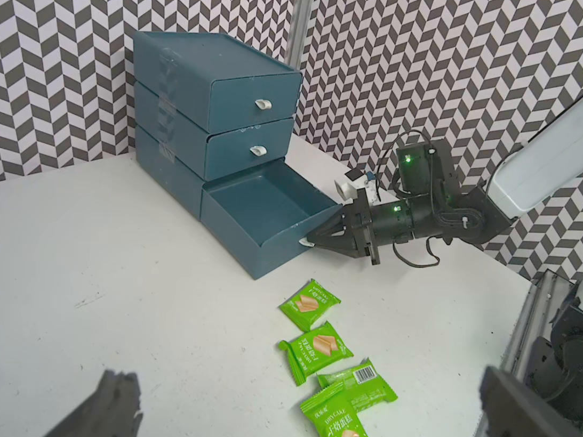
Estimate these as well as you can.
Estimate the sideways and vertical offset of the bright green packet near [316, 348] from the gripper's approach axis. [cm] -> right: 3.2 centimetres; down: 28.4 centimetres
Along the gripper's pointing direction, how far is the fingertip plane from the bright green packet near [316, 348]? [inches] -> roughly 9.4 inches
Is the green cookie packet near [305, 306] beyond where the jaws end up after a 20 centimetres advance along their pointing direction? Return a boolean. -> true
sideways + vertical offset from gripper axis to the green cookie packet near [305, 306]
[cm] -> right: 2.2 centimetres; down: 27.8 centimetres
